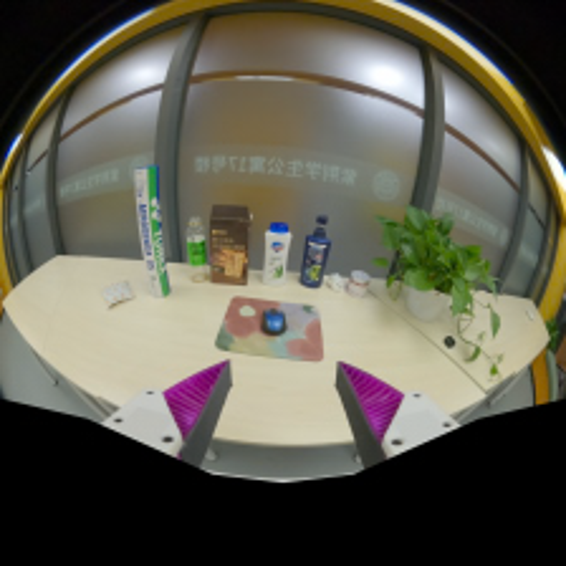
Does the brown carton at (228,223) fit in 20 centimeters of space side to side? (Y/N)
Y

